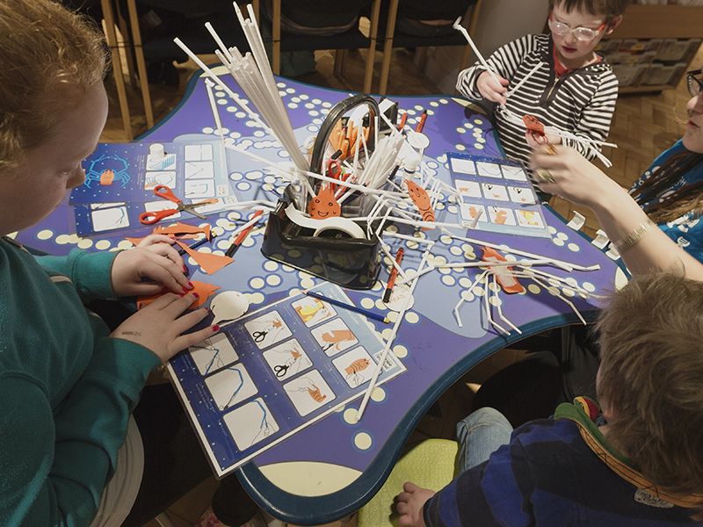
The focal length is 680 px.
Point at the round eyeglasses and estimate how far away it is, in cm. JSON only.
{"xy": [576, 32], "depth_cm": 143.1}
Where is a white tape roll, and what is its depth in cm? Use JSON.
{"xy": [324, 223], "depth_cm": 101.3}
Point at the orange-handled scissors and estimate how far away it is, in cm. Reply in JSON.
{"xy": [170, 212], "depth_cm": 109.5}
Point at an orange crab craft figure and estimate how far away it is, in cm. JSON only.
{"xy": [502, 271], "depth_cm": 110.5}
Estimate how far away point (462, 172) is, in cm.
129.9
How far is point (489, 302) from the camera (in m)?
1.064
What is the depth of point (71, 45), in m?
0.731
